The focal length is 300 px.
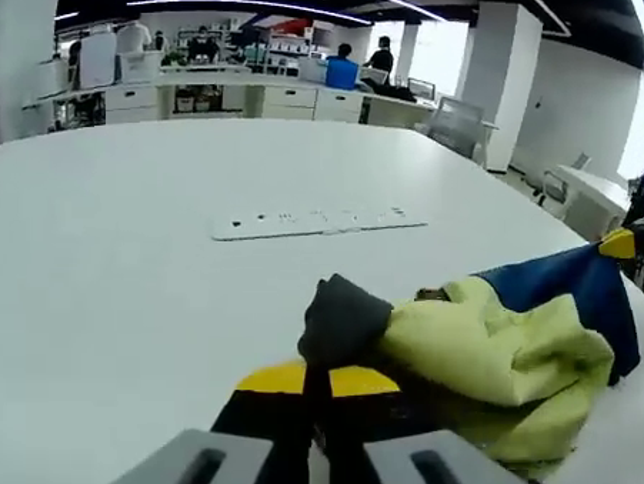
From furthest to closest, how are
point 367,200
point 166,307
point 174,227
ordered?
1. point 367,200
2. point 174,227
3. point 166,307

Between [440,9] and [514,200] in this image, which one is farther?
[440,9]

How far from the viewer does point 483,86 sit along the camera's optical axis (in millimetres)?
3339

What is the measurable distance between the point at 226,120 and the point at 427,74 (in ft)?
16.837

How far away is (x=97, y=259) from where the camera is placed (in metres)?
0.253

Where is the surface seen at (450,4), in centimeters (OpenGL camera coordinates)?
(218.8, 392.5, -353.5)

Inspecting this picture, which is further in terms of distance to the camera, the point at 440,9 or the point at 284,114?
the point at 440,9

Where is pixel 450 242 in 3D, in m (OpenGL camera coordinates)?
(0.173, 0.000, -0.382)

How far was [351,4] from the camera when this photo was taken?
496.3 cm

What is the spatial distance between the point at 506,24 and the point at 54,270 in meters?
4.670

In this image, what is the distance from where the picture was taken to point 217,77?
2.064 metres

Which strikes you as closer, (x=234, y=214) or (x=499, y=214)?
(x=234, y=214)

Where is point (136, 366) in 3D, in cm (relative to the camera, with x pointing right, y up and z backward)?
(-13.4, -9.1, -17.6)

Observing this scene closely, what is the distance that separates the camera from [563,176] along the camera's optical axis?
1.659m

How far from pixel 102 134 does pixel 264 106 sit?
1.612 m

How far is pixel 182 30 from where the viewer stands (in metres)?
4.414

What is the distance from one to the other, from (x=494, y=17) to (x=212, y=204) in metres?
4.600

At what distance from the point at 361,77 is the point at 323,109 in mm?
754

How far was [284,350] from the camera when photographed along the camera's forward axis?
0.707 feet

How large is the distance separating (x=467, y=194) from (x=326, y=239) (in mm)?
361

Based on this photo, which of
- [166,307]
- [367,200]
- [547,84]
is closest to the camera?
[166,307]

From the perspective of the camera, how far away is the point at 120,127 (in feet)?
2.092

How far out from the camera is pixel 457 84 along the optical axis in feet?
13.100
